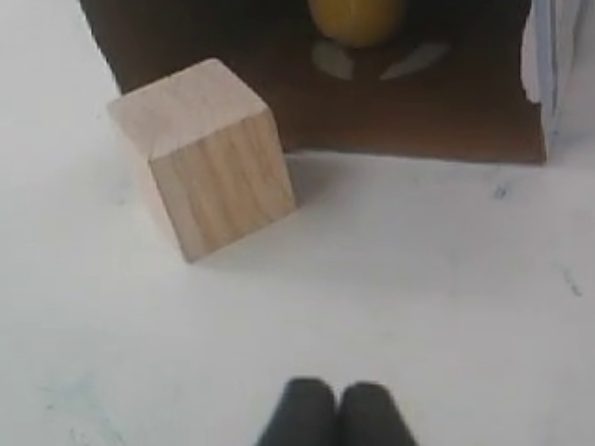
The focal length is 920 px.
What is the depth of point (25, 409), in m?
0.375
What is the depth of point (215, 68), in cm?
44.2
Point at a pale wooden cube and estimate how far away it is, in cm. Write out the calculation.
Location: (200, 129)
Opposite edges: (175, 75), (242, 235)
Span in pixels = sqrt((242 - 175)^2 + (235 - 75)^2) = 173 px
Real span ≈ 8.3 cm
Depth = focal length * real span / span in pixels = 920 * 8.3 / 173 = 44.1 cm
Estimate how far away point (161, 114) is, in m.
0.418
